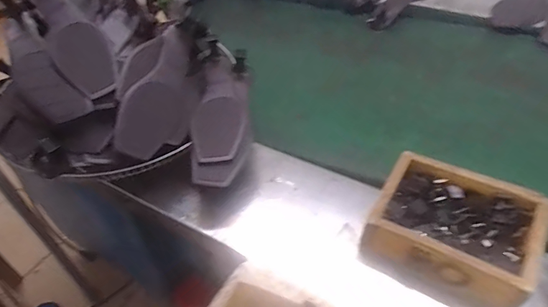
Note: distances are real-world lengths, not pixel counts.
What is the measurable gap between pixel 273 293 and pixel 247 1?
0.989 meters

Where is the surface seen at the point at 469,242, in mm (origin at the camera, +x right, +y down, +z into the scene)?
(241, 111, 521)

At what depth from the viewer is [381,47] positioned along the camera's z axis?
919 mm

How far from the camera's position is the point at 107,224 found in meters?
1.324

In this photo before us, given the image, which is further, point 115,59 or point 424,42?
point 424,42

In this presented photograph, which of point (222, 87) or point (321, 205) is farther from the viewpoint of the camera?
point (222, 87)

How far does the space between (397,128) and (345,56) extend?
24.1 cm

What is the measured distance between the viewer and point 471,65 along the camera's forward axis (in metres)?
0.857

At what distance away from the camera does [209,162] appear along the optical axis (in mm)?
561

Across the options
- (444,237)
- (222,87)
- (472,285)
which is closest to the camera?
(472,285)

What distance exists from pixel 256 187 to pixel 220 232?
0.091m

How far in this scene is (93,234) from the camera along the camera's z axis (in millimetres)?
1333

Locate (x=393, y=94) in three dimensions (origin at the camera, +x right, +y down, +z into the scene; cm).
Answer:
(22.5, -11.2, 80.0)

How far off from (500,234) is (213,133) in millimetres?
396

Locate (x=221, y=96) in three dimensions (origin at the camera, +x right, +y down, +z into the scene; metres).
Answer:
(-0.084, -0.090, 0.631)

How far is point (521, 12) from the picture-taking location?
951mm

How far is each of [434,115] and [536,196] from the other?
0.854ft

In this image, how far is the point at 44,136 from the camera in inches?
20.26

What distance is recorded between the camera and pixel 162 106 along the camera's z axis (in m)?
0.575

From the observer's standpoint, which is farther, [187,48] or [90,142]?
[187,48]

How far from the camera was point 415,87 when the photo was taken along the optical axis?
816mm

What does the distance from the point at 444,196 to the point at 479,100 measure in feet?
1.008

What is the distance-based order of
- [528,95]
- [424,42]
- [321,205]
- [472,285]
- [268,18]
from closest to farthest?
[472,285]
[321,205]
[528,95]
[424,42]
[268,18]
